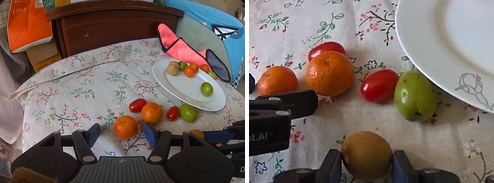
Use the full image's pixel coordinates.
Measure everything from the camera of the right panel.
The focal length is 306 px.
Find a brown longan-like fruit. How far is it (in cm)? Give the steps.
Position in the image: (367, 155)
Edges: (358, 131), (376, 179)
Size in pixels = √((376 - 358)² + (179 - 131)²) = 51 px
Real size ≈ 2.4 cm
Depth = focal length · real size / size in pixels = 306 · 2.4 / 51 = 14.4 cm
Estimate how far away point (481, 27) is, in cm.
21.8
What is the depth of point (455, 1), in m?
0.244
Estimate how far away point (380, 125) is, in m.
0.195
